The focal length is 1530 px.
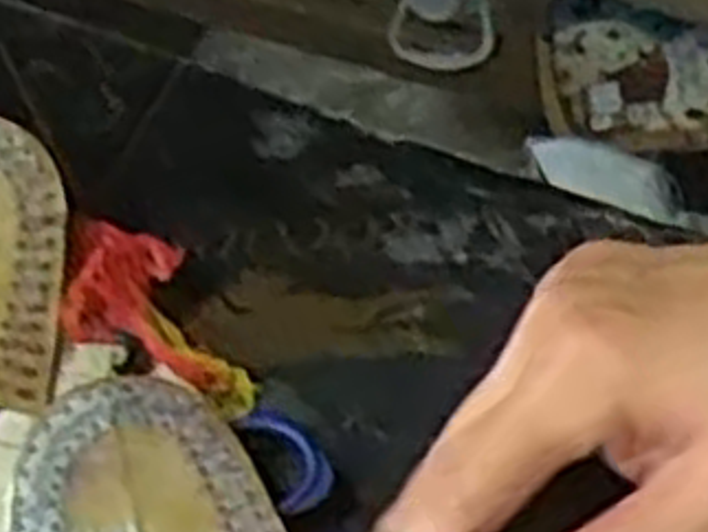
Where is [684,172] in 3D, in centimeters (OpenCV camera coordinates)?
(24.1, -6.8, 111.3)

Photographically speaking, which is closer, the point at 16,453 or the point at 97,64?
the point at 16,453

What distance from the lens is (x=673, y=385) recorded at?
0.32 metres

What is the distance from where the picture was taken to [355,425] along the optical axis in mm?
460

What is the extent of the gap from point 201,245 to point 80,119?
0.237ft

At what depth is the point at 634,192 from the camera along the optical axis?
109.2 centimetres

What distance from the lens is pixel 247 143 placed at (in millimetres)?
530

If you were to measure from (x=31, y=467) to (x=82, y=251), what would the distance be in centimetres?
7.0

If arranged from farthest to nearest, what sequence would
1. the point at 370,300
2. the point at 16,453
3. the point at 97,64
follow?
the point at 97,64, the point at 370,300, the point at 16,453

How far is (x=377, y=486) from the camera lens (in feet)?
1.47

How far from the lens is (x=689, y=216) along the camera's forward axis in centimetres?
108.0

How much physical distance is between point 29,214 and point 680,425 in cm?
22.5

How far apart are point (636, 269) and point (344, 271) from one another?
0.530 feet

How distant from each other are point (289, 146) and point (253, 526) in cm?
15.5

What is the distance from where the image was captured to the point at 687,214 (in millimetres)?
1080

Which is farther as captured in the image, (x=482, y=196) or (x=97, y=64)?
(x=97, y=64)

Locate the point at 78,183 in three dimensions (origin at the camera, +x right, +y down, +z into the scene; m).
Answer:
(-0.093, -0.028, 0.518)

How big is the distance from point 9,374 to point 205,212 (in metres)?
0.10

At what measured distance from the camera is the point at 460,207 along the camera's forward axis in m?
0.50

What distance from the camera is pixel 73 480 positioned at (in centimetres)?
43.2

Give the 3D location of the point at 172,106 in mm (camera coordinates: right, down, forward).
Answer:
(-63, -55, 534)

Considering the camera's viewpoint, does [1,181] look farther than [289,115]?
No

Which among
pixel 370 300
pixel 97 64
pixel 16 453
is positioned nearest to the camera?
pixel 16 453
